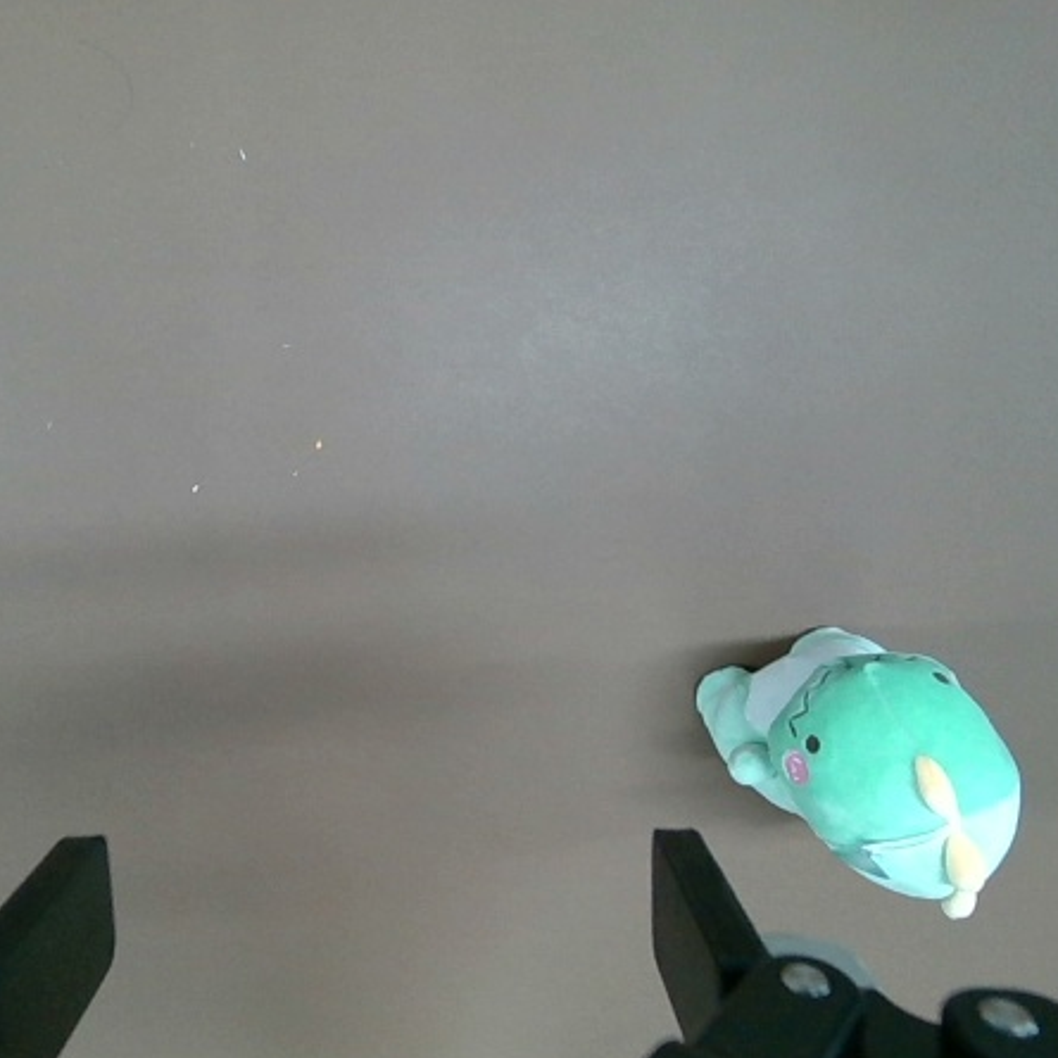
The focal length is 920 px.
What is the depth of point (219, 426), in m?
0.566
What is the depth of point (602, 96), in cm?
53.8
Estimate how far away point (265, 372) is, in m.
0.562
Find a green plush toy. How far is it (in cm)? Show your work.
Location: (861, 738)
Opposite edges: (766, 666), (1006, 850)
Apparent size = sqrt((1006 - 766)^2 + (850 - 666)^2) = 302 px
Physical size ≈ 14.7 cm
Distance from the camera = focal length * physical size / apparent size = 920 * 14.7 / 302 = 44.8 cm
